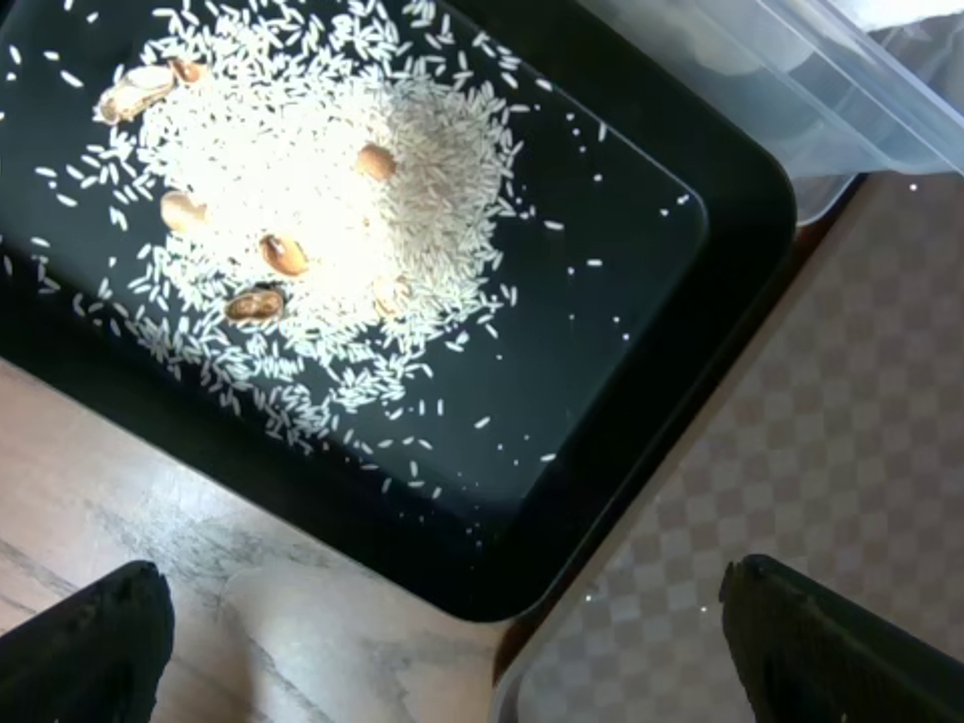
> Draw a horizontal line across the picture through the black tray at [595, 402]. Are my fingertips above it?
no
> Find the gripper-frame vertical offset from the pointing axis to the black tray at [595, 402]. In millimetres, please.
down 55 millimetres
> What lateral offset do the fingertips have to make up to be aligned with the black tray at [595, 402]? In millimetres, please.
right 61 millimetres
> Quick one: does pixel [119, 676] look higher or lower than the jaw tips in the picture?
lower
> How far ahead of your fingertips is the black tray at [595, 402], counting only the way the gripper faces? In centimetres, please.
15.3 centimetres
